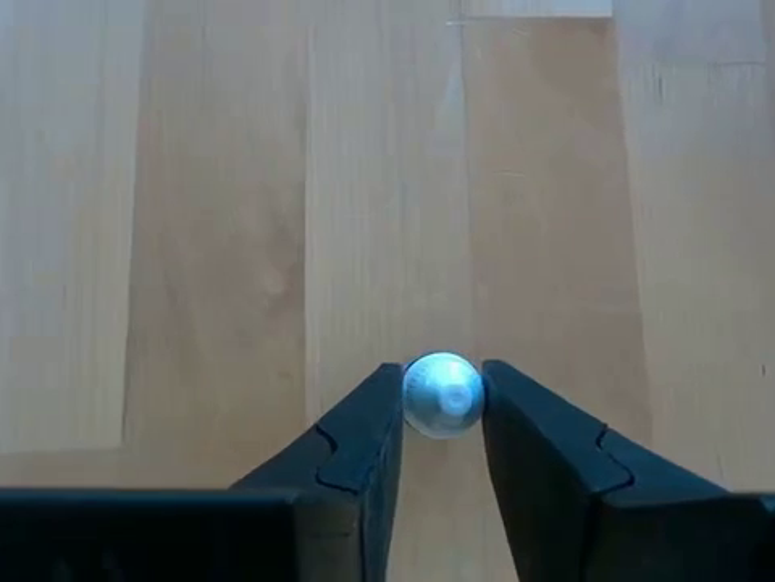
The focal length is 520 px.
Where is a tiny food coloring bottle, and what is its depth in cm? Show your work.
Location: (441, 396)
Edge pixels: (443, 353), (443, 438)
Apparent size = 438 - 353 = 85 px
True size ≈ 1.7 cm
Depth = focal length × true size / apparent size = 520 × 1.7 / 85 = 10.4 cm
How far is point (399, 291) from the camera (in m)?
0.14
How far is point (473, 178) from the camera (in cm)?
15.0
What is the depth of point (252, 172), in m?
0.15
